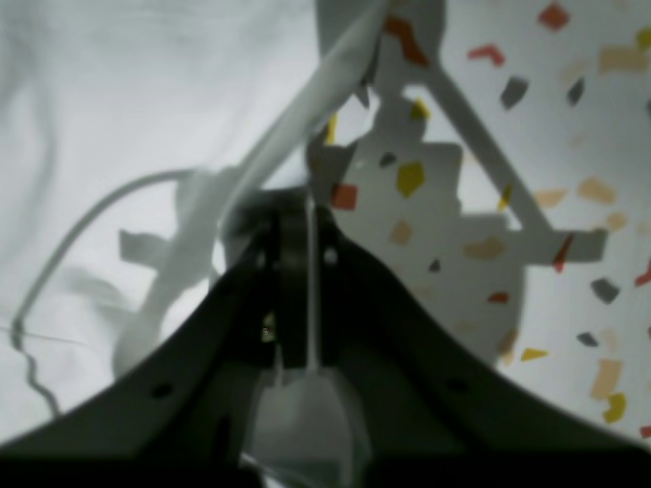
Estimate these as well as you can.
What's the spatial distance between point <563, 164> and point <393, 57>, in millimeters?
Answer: About 68 mm
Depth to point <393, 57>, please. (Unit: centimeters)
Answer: About 12.5 cm
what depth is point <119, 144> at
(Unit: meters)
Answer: About 0.133 m
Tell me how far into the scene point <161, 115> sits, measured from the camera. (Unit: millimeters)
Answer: About 131 mm
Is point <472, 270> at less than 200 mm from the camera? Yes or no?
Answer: Yes
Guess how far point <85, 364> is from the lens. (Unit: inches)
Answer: About 5.8 in
